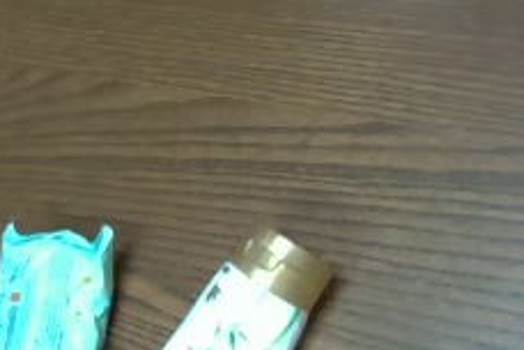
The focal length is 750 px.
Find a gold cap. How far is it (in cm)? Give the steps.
Location: (281, 265)
Endpoints: (247, 246), (322, 291)
Span in the image = √((322 − 247)² + (291 − 246)²) = 87 px
True span ≈ 4.4 cm
Distance from the camera = focal length × true span ÷ span in the image = 750 × 4.4 ÷ 87 = 37.9 cm
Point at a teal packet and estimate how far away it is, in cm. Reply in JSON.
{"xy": [51, 302], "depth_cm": 43.2}
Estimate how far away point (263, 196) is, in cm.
42.3
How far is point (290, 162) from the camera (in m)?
0.421
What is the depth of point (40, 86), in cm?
52.6
